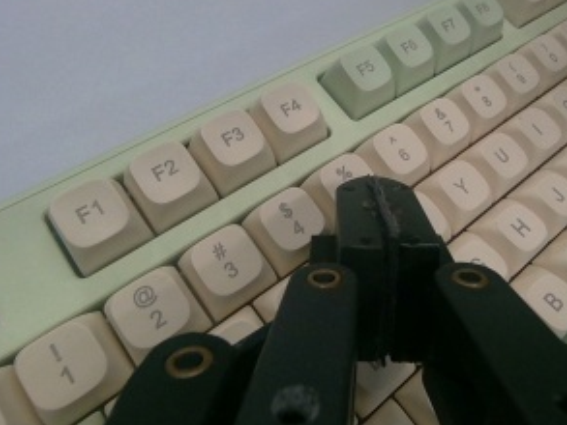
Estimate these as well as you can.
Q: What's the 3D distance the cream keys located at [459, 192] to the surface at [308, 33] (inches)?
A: Around 4.4 inches
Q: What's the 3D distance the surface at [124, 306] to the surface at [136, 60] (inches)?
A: Around 4.6 inches
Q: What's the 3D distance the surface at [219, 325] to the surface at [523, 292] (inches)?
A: Around 3.0 inches
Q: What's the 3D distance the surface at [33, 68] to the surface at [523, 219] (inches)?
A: Around 7.1 inches
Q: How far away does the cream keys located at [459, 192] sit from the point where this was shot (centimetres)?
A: Around 11.4 centimetres
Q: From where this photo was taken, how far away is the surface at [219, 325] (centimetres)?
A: Around 9.7 centimetres
